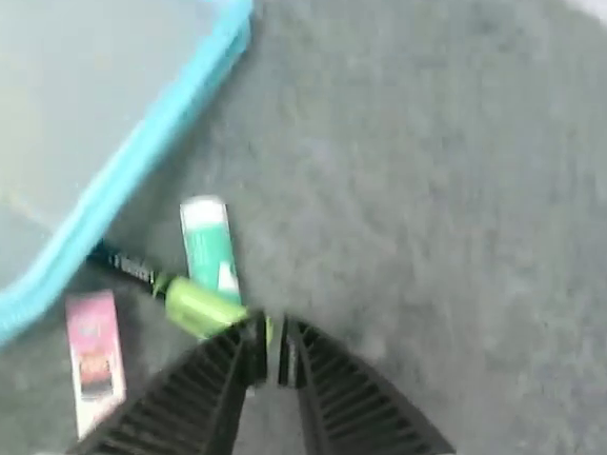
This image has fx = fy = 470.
<question>Less than 0.097 m between the lens and the spot at (29,420)? (Y/N)</question>
<answer>N</answer>
<question>Could you figure out which of the spot at (384,145) and the spot at (48,140) is farther away?</question>
<answer>spot at (384,145)</answer>
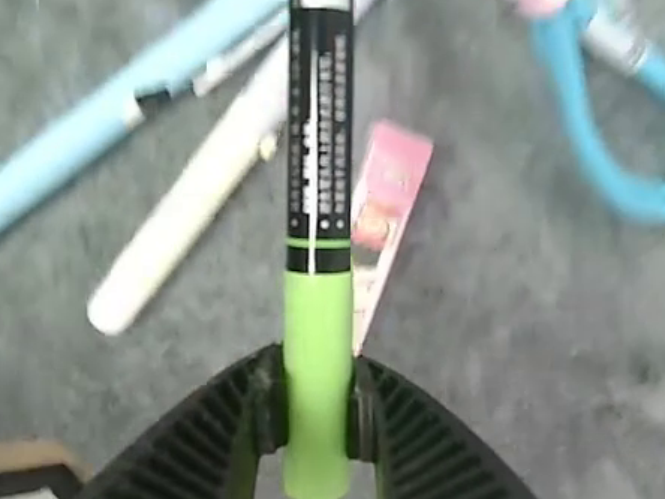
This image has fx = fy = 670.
<question>Less than 0.1 m between the lens and the spot at (417,348)? (Y/N)</question>
<answer>N</answer>
<question>Could you figure out which of the spot at (405,466) and the spot at (457,203) is farther away?</question>
<answer>spot at (457,203)</answer>
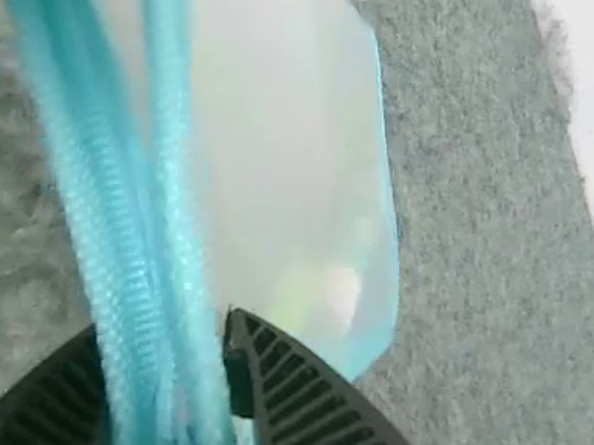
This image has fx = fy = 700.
<question>Less than 0.2 m between the lens and the spot at (449,277)? (Y/N)</question>
<answer>N</answer>
<question>Could you figure out which of the spot at (47,291) and the spot at (147,346) is farther away?</question>
<answer>spot at (47,291)</answer>
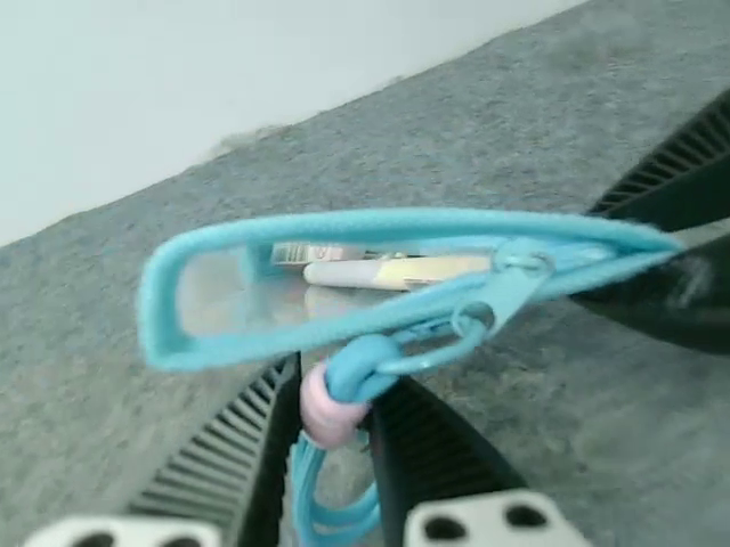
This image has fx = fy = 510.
<question>Less than 0.6 m between the lens and the spot at (424,125)? (Y/N)</question>
<answer>Y</answer>
<question>Could you figure out which of the spot at (152,141) and the spot at (645,178) is farther away?</question>
<answer>spot at (152,141)</answer>
